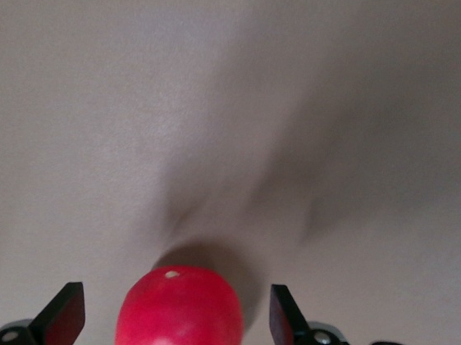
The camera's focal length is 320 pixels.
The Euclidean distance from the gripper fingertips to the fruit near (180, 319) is 0.013 meters.
